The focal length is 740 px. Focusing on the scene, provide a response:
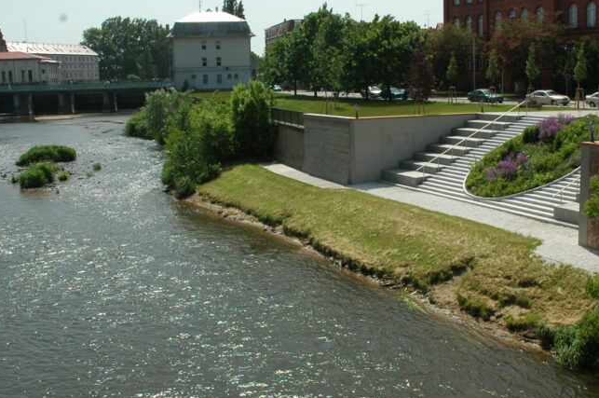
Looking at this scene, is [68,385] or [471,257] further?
[471,257]

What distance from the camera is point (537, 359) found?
16241 mm

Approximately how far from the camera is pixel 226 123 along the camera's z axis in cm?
4410

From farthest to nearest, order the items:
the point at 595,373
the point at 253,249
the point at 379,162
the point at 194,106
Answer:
the point at 194,106, the point at 379,162, the point at 253,249, the point at 595,373

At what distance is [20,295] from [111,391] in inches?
300

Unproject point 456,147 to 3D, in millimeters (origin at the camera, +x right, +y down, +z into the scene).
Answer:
(7132, -2320, 33100)

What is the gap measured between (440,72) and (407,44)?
13795 millimetres

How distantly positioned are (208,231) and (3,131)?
54.2 metres

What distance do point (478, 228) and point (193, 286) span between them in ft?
29.5

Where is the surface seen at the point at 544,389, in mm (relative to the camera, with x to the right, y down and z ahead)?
(5014, 3891, 14838)

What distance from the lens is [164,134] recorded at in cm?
5639

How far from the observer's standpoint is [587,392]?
1468 cm

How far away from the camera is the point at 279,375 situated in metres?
16.0

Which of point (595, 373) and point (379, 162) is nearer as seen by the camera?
point (595, 373)

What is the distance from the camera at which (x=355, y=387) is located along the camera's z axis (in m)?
15.3

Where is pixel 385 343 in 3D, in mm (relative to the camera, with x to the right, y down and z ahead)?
(2048, 3449, 17490)

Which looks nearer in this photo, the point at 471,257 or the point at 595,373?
the point at 595,373

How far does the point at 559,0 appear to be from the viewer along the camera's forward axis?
61285mm

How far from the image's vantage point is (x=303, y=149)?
130ft

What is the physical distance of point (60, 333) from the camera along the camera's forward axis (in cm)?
1890

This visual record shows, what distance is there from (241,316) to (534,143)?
53.4ft

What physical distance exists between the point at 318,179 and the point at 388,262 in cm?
1384

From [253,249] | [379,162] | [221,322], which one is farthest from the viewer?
[379,162]
